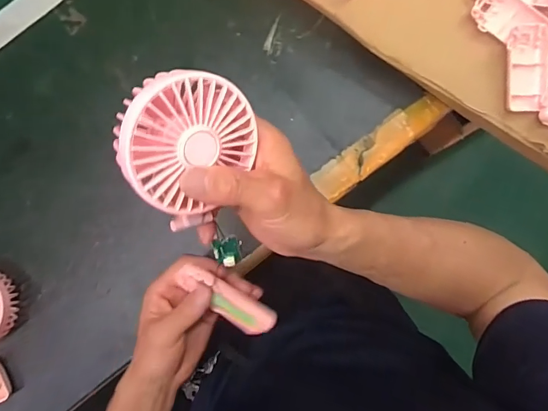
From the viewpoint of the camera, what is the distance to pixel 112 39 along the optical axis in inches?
19.99

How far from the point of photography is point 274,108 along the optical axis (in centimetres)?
48.8

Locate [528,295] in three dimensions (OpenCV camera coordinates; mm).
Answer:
(220, 78, 372)

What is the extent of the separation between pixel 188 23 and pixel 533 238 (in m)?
1.060

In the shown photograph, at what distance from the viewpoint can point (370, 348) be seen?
0.485 metres

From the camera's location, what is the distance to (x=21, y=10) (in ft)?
1.659

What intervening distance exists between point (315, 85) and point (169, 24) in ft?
0.634

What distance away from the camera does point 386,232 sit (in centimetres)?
34.2

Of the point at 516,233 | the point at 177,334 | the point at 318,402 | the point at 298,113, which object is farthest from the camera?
the point at 516,233

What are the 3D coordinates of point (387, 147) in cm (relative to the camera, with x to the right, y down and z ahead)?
(13.1, -6.7, 49.0)

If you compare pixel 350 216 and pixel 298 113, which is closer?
pixel 350 216

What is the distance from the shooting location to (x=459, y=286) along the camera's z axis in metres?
0.365

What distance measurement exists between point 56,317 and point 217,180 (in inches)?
13.52

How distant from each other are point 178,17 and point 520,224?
1055 mm

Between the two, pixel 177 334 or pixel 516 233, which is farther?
pixel 516 233

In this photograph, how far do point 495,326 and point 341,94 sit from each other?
290 mm

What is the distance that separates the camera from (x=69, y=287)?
1.581 feet

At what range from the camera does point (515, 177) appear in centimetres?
115.3

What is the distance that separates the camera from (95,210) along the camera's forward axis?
49.1 centimetres

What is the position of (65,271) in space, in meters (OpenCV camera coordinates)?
(-0.243, 0.076, 0.485)

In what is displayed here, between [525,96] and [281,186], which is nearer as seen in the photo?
[281,186]

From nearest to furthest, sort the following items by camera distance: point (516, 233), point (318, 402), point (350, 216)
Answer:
1. point (350, 216)
2. point (318, 402)
3. point (516, 233)

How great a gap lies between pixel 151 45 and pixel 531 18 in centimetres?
43.8
